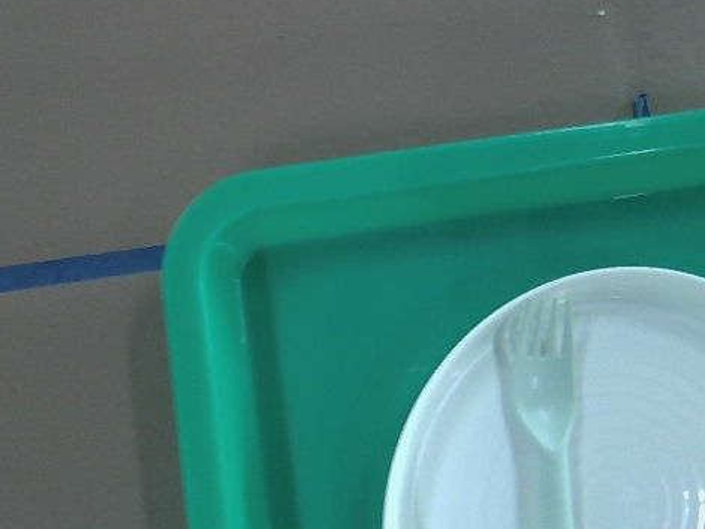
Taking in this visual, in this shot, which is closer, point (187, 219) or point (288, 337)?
point (187, 219)

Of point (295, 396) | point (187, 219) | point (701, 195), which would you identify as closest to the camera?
point (187, 219)

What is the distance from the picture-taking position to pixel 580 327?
0.881ft

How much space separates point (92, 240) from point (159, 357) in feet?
0.17

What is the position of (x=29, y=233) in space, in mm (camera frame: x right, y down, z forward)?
(-122, -12, 263)

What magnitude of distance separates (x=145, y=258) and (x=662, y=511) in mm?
221

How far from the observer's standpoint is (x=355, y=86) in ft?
0.92

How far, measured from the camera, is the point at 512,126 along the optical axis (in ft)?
0.93

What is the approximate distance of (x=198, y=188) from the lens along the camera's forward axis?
0.27 m

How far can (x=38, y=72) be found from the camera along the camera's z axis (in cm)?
26.9

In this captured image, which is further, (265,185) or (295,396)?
(295,396)

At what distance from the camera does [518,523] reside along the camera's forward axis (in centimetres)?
26.0

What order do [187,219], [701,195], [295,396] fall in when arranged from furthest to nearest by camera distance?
[701,195] > [295,396] > [187,219]

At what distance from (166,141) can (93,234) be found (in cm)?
4.5

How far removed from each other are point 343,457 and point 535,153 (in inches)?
5.21

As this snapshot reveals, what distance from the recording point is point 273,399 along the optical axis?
0.26m

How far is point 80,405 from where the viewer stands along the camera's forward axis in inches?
10.21

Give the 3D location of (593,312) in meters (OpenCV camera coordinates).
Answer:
(0.093, 0.019, 0.269)

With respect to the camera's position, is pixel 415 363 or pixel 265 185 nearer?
pixel 265 185

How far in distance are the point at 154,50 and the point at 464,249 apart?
14.4 centimetres

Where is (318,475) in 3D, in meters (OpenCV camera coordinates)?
(-0.013, 0.080, 0.261)

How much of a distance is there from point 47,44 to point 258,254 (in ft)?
0.38

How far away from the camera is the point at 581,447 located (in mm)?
266
